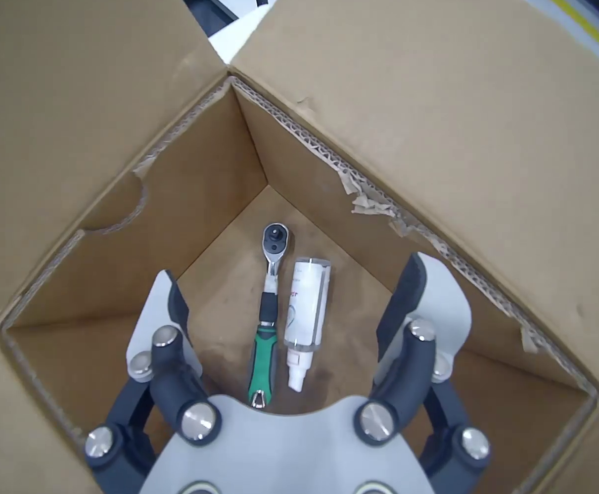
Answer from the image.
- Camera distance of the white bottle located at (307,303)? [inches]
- Somewhere near 9.9 inches.
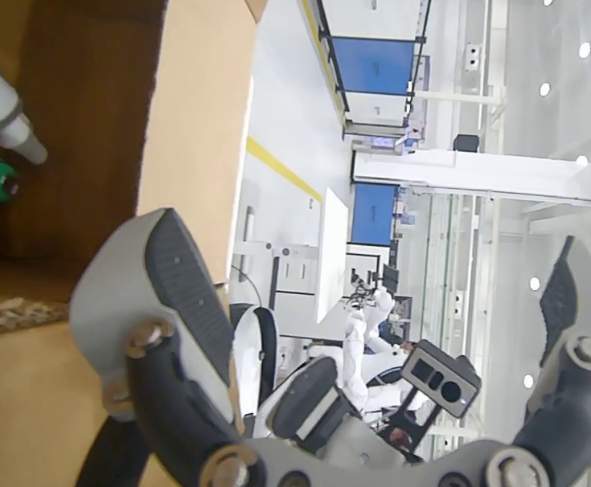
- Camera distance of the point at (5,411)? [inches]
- Somewhere near 6.0 inches.
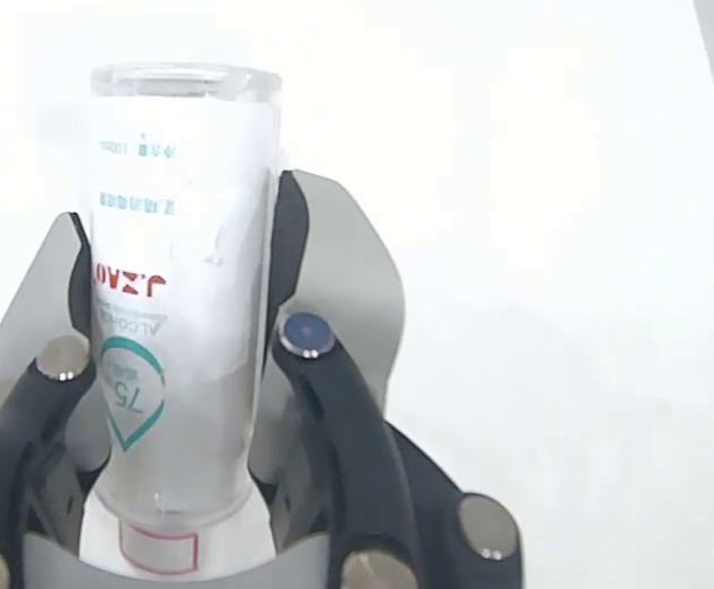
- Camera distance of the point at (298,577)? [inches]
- Somewhere near 2.7 inches.
